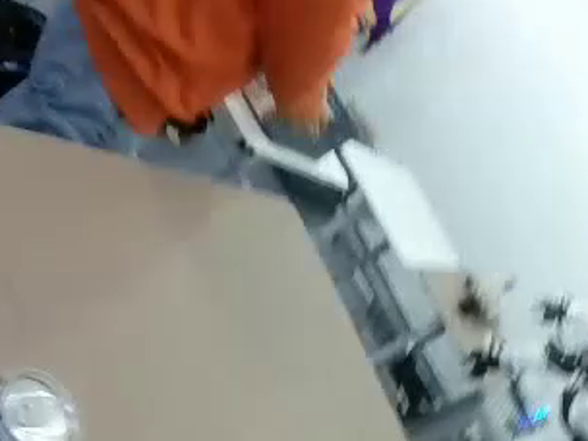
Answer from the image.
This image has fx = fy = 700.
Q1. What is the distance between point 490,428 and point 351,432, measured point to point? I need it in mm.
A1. 1751 mm

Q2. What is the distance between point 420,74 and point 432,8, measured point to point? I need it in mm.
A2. 491 mm

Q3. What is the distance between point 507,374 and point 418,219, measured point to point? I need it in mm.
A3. 927 mm

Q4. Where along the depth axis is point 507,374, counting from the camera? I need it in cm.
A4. 266.0 cm

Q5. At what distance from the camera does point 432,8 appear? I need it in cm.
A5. 472.9 cm

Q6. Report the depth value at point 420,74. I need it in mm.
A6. 4727 mm

